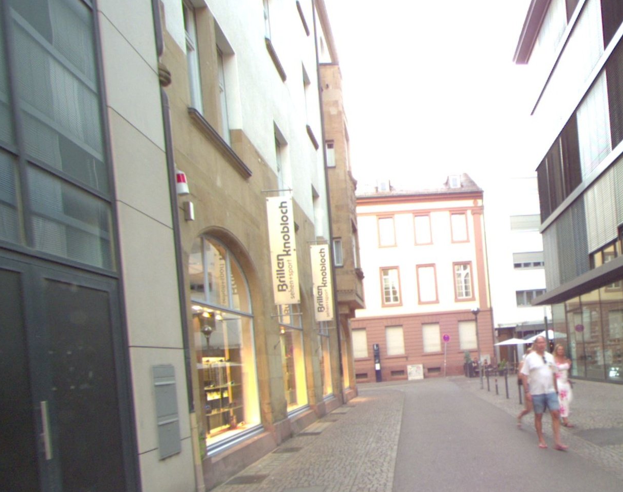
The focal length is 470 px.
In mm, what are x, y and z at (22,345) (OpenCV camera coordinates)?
(-1910, 748, 3884)

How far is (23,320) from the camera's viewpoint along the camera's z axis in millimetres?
3962

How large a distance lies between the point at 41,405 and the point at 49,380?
216 millimetres

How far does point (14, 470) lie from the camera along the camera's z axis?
351 cm

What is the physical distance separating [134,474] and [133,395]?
74cm

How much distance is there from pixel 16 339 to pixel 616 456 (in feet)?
23.4

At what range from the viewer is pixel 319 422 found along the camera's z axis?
12.4m

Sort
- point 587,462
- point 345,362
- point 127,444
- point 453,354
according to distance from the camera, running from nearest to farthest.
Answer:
1. point 127,444
2. point 587,462
3. point 345,362
4. point 453,354

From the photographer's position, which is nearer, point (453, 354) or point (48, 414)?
point (48, 414)

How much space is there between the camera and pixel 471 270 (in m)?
33.5

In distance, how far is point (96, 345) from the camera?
15.2 feet

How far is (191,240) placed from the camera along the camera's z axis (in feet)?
23.3

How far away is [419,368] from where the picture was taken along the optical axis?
1275 inches

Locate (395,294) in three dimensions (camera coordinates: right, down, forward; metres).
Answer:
(7.40, 3.96, 40.78)

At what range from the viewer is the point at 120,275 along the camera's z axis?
16.7 feet

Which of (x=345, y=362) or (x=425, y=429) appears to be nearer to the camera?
(x=425, y=429)

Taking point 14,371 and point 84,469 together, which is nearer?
point 14,371

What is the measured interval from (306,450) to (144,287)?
16.4 ft

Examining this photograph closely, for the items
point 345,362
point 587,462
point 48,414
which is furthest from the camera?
point 345,362

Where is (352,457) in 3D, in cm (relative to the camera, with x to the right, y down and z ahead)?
(65, 355, 760)

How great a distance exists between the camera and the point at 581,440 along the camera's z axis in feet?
22.9

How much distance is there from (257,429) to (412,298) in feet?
87.4

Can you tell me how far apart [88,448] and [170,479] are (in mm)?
1258
